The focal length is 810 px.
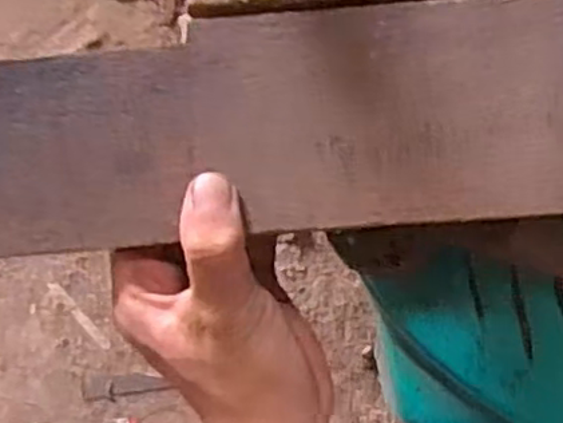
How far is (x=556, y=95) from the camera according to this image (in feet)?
0.941

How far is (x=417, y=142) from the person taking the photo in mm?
296

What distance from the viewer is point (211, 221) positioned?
295 mm

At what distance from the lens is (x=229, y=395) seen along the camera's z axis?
1.033 ft

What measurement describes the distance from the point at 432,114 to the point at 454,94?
1.1 cm

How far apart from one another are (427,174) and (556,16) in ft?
0.246

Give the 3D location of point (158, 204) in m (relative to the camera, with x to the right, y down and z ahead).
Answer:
(-0.045, -0.003, 0.330)

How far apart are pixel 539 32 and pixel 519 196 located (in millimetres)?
61

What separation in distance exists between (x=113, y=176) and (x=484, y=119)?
0.150 meters

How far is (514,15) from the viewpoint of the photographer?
11.47 inches

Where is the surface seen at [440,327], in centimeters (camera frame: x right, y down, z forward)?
(7.6, 5.4, 37.0)

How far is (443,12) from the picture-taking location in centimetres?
29.6

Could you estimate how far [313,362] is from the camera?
33.6 cm

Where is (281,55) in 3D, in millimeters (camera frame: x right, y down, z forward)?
(2, -58, 309)

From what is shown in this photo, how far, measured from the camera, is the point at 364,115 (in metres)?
0.301

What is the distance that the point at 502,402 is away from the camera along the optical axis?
0.363m

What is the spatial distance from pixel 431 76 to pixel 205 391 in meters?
0.146
